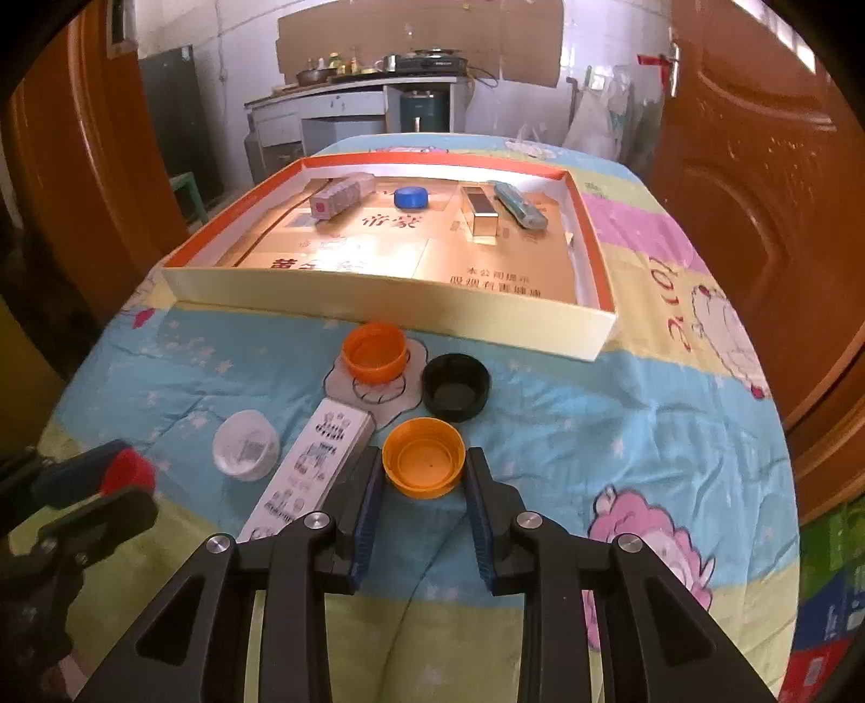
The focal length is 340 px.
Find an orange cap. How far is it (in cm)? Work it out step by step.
Location: (373, 347)
Opposite edges: (341, 356), (406, 349)
Size in pixels = sqrt((406 - 341)**2 + (356 - 349)**2) = 65 px
Physical size ~ 3.1 cm
Depth = focal length * physical size / size in pixels = 340 * 3.1 / 65 = 16.2 cm
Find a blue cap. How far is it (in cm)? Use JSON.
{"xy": [412, 196], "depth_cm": 25.7}
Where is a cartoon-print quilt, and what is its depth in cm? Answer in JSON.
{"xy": [659, 440], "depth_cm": 12.9}
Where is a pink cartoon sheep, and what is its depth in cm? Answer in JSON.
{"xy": [626, 511], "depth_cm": 11.1}
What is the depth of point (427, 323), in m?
0.17
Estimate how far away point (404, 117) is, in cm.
134.2
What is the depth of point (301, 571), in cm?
6.0
